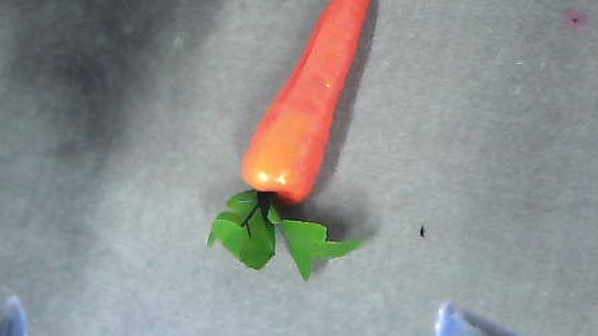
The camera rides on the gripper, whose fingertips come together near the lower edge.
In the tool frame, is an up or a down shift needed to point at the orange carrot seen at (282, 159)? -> Go down.
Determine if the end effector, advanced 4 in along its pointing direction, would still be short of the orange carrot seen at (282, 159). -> Yes
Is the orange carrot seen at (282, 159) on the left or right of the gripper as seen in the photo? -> That's right.
